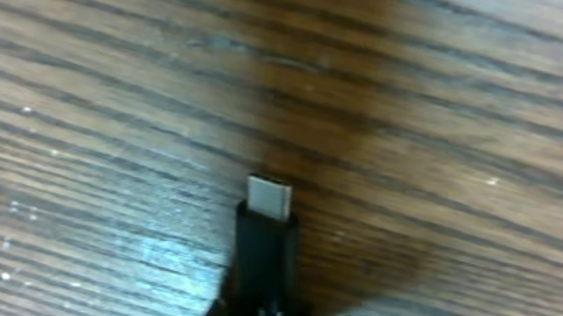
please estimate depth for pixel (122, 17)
about 3 in

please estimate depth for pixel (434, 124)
about 3 in

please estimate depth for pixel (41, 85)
about 3 in

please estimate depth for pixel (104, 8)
about 3 in

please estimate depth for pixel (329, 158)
about 3 in

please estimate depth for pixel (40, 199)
about 4 in

